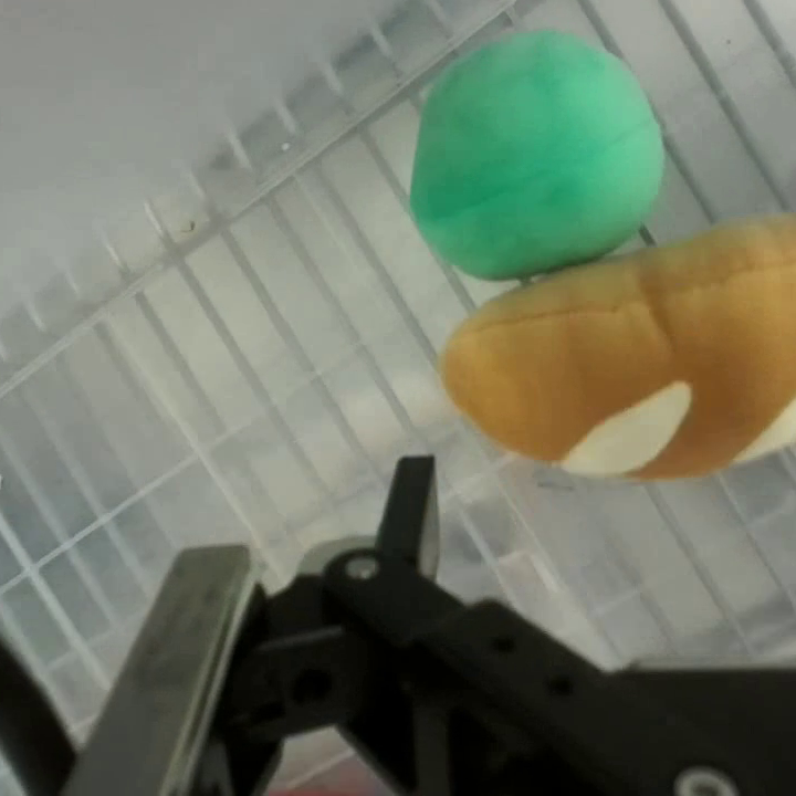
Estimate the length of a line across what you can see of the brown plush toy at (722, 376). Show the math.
Actual size ≈ 6.0 cm
Opposite edges: (680, 240), (748, 460)
Size in the image = sqrt((748 - 680)^2 + (460 - 240)^2) = 230 px
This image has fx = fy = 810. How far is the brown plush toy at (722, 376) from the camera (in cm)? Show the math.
Distance = focal length * actual size / size in the image = 810 * 6.0 / 230 = 21.1 cm
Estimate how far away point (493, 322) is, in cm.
21.5
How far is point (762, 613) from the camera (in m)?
0.274
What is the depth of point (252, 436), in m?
0.296
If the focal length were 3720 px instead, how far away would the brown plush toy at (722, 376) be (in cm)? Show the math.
Distance = focal length * actual size / size in the image = 3720 * 6.0 / 230 = 97.0 cm
